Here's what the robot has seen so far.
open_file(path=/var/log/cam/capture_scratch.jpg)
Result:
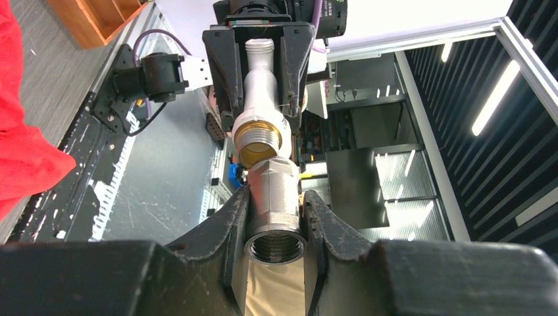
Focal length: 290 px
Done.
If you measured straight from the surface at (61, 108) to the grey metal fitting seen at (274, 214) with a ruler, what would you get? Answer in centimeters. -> 49.1 centimeters
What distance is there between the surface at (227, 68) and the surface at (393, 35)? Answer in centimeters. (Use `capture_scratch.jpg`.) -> 81.0 centimeters
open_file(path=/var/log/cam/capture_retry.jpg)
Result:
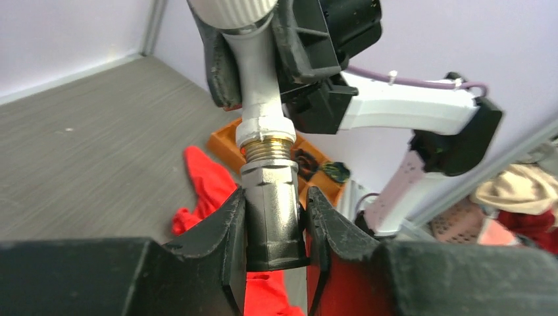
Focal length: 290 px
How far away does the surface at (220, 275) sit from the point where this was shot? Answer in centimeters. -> 6.9 centimeters
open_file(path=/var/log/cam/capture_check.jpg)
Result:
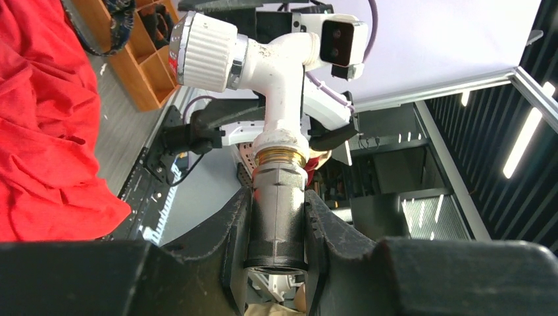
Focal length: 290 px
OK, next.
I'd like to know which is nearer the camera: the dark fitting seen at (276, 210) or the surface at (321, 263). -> The surface at (321, 263)
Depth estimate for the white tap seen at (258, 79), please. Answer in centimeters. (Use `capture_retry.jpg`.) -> 13.4 centimeters
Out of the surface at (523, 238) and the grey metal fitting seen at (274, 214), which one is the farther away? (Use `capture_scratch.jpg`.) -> The surface at (523, 238)
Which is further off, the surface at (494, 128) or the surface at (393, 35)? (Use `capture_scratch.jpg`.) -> The surface at (494, 128)
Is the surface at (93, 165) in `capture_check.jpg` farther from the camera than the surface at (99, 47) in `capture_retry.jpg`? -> Nope
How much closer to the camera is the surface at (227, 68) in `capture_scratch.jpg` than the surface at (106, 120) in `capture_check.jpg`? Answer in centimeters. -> 32.2 centimeters
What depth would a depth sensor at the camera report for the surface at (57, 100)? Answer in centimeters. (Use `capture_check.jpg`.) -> 37.3 centimeters
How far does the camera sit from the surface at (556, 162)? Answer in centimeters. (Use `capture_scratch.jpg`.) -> 222.1 centimeters
